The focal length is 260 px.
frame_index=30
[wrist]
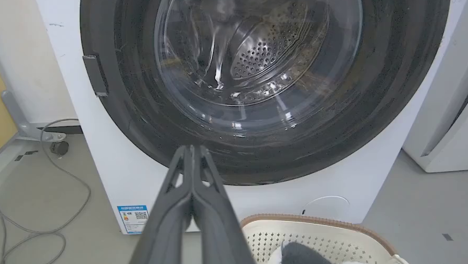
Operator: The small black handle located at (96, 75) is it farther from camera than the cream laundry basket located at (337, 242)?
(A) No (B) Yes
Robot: (A) No
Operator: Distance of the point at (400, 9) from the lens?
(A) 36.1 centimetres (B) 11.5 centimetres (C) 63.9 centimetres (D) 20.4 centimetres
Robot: (A) 36.1 centimetres
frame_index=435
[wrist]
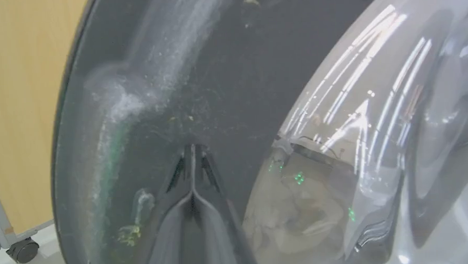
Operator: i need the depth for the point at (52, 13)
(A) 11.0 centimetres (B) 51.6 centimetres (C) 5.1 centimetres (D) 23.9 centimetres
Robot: (B) 51.6 centimetres
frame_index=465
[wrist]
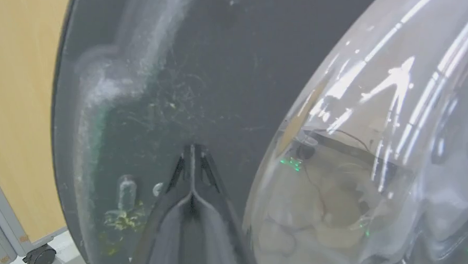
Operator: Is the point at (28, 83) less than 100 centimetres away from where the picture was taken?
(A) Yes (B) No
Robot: (A) Yes
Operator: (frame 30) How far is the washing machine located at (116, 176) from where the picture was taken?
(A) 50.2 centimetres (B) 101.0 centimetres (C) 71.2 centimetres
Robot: (A) 50.2 centimetres
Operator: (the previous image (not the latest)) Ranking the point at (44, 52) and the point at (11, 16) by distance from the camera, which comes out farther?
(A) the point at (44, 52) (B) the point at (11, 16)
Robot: (A) the point at (44, 52)
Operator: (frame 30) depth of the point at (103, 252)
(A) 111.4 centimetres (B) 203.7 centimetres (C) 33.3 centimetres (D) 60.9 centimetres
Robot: (D) 60.9 centimetres
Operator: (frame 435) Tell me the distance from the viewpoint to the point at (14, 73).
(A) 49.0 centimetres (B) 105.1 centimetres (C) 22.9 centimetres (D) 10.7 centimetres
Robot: (A) 49.0 centimetres
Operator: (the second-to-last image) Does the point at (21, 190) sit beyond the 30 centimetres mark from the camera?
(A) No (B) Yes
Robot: (B) Yes
